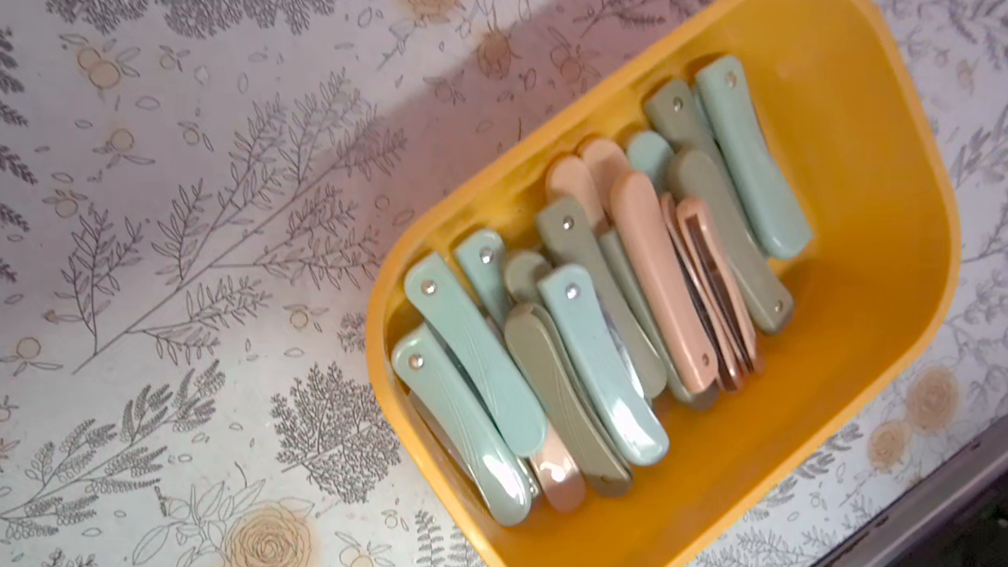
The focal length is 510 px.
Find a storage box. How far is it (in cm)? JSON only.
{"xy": [873, 276], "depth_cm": 24.1}
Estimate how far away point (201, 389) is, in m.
0.22
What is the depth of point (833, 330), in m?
0.24
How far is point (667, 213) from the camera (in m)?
0.23
